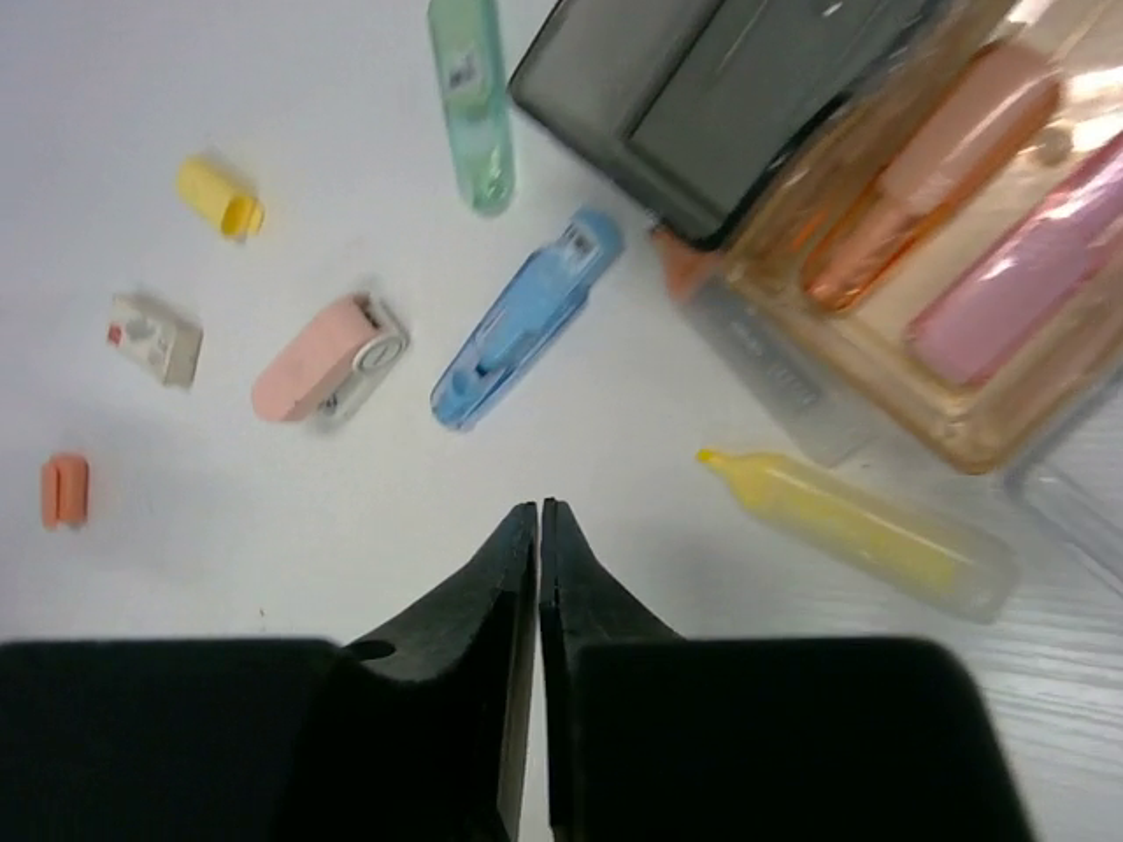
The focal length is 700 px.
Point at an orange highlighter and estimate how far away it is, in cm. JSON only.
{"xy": [1008, 95], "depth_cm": 18.9}
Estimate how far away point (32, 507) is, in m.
0.471
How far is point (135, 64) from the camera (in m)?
0.371
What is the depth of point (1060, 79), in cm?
18.7
